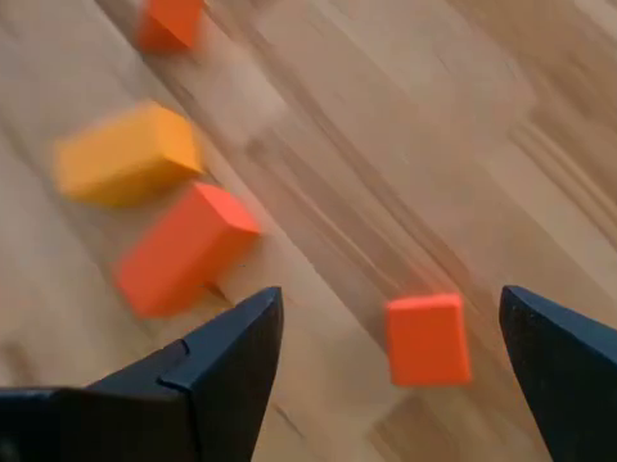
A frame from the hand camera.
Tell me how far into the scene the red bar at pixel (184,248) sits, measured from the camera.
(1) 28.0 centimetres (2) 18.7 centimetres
2
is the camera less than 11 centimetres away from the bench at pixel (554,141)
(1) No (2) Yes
1
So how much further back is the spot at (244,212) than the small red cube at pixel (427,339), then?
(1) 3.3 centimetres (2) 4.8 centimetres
2
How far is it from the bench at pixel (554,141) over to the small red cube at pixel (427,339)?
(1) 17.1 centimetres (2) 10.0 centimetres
2
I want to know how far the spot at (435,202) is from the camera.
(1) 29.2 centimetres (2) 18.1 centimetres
2
